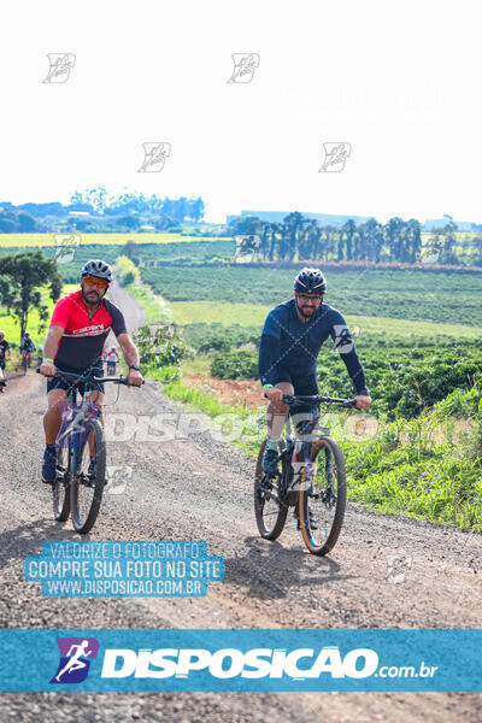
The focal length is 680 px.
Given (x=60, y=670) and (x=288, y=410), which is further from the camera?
(x=288, y=410)

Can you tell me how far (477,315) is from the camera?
72312mm

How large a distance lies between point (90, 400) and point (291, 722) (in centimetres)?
430

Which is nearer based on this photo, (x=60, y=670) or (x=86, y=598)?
(x=60, y=670)

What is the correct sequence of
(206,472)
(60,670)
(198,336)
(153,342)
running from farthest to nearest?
(198,336), (153,342), (206,472), (60,670)

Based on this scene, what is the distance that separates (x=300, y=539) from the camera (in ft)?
22.4

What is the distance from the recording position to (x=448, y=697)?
11.5 feet

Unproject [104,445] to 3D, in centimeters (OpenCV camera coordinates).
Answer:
(-131, 80, 648)

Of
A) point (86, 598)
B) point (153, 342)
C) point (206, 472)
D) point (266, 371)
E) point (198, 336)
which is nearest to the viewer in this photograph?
point (86, 598)

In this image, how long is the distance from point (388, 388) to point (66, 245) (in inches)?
1131

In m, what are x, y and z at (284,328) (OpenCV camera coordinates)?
(0.42, -0.32, 6.49)

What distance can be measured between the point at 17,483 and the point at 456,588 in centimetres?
630

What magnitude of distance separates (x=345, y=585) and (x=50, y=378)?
3.59 meters

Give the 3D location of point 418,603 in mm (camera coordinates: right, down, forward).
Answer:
(1271, 1727, 4844)

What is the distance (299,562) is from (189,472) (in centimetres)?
541

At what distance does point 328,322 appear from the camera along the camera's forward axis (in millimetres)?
6535

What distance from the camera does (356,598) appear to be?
4.91 meters

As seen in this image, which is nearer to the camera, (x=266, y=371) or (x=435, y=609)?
(x=435, y=609)

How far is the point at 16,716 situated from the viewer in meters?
3.24

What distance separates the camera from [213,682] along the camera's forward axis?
360 cm

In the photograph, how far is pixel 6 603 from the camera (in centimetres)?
461

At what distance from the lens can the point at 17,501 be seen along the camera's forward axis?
26.8 feet

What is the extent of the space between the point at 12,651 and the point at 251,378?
86.5 ft
